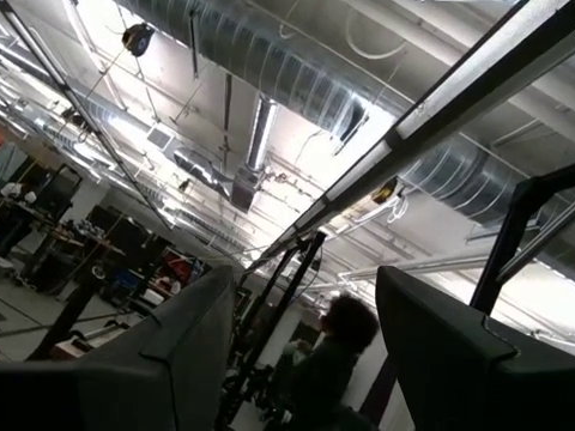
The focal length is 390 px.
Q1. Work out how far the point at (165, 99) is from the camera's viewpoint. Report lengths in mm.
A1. approx. 4544 mm

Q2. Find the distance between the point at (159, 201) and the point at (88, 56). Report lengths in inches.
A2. approx. 82.4 in

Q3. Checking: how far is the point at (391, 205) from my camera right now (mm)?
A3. approx. 3767 mm

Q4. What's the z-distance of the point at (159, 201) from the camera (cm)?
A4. approx. 561.5 cm

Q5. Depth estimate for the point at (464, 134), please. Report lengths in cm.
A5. approx. 242.2 cm

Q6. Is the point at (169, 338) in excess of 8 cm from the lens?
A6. nope

